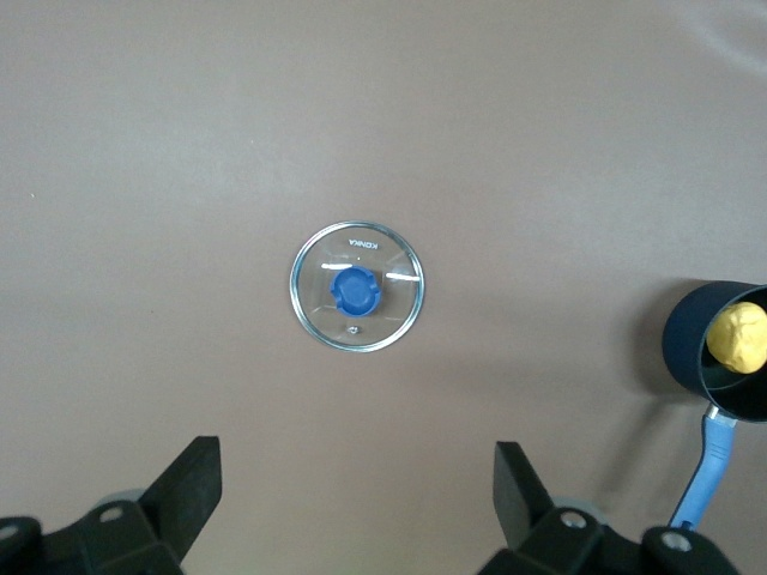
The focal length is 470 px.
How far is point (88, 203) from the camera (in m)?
0.586
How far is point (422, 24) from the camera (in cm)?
56.9
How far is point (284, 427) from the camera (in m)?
0.631
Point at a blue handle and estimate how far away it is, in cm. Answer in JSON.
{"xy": [717, 425], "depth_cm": 55.9}
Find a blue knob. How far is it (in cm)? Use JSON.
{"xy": [355, 290], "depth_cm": 55.1}
